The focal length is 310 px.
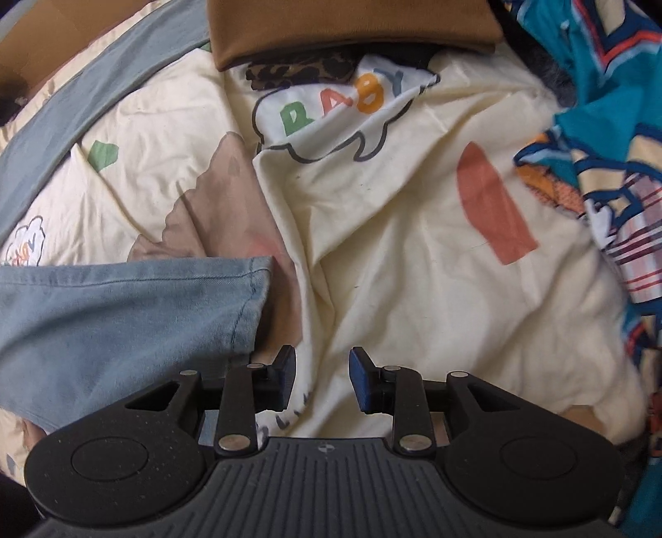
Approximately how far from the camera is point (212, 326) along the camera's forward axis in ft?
0.71

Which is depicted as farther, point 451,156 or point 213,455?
point 451,156

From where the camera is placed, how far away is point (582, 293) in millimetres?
206

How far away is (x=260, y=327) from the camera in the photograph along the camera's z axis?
0.746 feet

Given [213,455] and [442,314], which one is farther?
[442,314]

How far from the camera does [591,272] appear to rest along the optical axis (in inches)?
8.04

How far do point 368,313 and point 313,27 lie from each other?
0.25m

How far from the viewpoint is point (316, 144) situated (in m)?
0.23

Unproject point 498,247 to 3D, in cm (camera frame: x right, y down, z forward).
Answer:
(12.7, -2.9, 21.6)

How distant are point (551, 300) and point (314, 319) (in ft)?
0.64

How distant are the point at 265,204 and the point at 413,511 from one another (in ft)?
0.73

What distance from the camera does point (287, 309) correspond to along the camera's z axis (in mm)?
228

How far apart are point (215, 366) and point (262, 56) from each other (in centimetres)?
27.1

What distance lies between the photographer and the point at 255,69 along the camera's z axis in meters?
0.23

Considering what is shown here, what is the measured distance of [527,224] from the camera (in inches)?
8.47

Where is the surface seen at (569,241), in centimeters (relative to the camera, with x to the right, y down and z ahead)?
(19.9, -3.6, 20.7)

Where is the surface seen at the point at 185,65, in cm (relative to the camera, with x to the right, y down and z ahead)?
(-17.8, -25.7, 26.1)

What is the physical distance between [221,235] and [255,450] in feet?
0.70

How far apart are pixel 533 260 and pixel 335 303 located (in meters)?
0.16

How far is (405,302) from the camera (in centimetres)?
21.6
